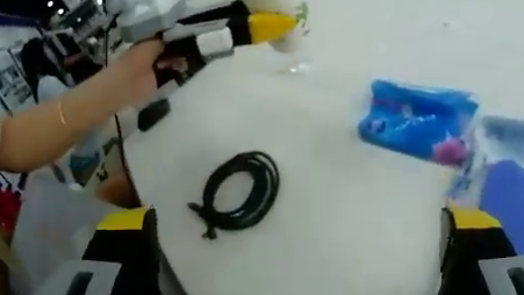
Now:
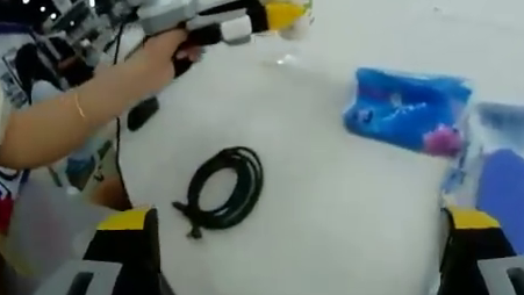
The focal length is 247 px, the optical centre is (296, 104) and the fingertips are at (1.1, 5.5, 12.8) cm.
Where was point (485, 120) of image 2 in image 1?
[489, 132]
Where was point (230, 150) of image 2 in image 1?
[247, 154]
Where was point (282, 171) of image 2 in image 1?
[298, 176]
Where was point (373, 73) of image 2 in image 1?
[387, 86]
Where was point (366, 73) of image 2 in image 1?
[381, 86]
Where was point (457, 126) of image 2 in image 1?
[464, 137]
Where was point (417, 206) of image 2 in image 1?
[425, 212]
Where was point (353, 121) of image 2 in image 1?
[367, 130]
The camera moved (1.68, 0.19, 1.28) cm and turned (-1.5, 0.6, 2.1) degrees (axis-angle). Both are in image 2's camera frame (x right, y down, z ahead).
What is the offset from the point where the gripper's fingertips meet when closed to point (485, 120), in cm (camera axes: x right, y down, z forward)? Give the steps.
Match in image 1: (489, 132)
Lens distortion: too large to triangulate
Estimated depth ≈ 19.2 cm
Right of the camera ≈ 18.7 cm
Down from the camera ≈ 1.6 cm
From the fingertips = (right, down, depth) - fingertips = (18.7, 1.6, 19.2) - (1.1, 5.5, 12.8) = (17.6, -3.9, 6.4) cm
Between the fingers? no
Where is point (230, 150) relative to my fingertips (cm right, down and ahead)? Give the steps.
Match in image 1: (247, 154)
Lens distortion: small
Corrected for the turn = (247, 154) rotated by (1.5, -0.6, -2.1) degrees = (246, 149)
Parallax in x = 246 - 230 = 16 px
Pixels from centre = 246 - 296 = -50 px
Depth = (focal length * move right - pixels from centre * move ahead) / parallax = (247 * 1.68 - (-50) * 1.28) / 16 = (414.96 - (-64)) / 16 = 478.96 / 16 = 29.9 cm
Right of the camera ≈ -8.3 cm
Down from the camera ≈ 5.8 cm
From the fingertips = (right, down, depth) - fingertips = (-8.3, 5.8, 29.9) - (1.1, 5.5, 12.8) = (-9.4, 0.3, 17.1) cm
Between the fingers? no
